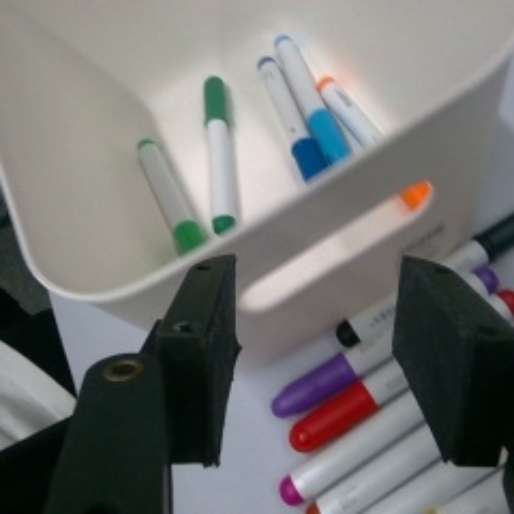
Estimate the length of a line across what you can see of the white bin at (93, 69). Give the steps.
True size: about 18.0 cm
Edges: (1, 180), (480, 180)
Size in the image = 480 - 1 = 479 px
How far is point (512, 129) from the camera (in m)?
0.274
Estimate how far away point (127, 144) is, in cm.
32.9
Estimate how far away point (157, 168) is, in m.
0.319
